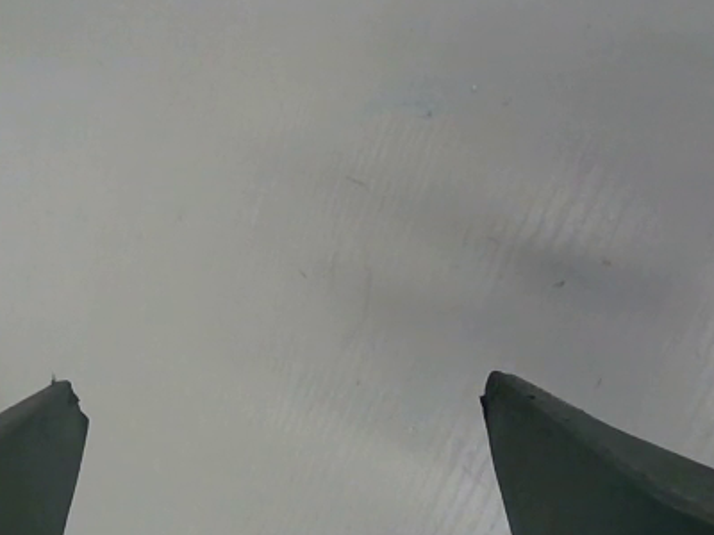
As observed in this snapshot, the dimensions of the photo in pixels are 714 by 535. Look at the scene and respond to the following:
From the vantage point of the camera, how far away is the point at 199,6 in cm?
29.7

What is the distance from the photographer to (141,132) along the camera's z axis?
0.311 m

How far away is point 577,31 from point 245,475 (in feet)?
0.710

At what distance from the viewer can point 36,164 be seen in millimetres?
337

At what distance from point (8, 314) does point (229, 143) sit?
16.0 cm

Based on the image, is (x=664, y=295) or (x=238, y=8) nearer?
(x=664, y=295)

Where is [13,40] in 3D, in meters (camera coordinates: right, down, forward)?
(-0.172, -0.114, 0.339)

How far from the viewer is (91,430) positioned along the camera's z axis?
331 millimetres

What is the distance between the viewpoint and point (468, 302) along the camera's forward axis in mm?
260

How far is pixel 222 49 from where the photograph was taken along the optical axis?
0.964ft

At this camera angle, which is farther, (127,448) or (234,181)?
(127,448)

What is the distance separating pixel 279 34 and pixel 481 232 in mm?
114

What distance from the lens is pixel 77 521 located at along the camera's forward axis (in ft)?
1.108

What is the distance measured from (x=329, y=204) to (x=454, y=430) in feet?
0.328

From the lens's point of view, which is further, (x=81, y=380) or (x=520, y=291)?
(x=81, y=380)

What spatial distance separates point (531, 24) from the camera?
249 mm

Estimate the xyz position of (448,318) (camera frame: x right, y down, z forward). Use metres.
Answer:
(0.034, 0.019, 0.263)

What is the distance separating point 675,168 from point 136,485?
26.4 centimetres

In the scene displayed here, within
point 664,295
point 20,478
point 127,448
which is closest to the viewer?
point 20,478

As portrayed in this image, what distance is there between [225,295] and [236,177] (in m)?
0.051

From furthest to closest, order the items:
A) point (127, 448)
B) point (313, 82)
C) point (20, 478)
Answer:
point (127, 448), point (313, 82), point (20, 478)

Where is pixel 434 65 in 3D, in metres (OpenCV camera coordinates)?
(0.028, -0.073, 0.261)

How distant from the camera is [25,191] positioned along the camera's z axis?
1.118 feet
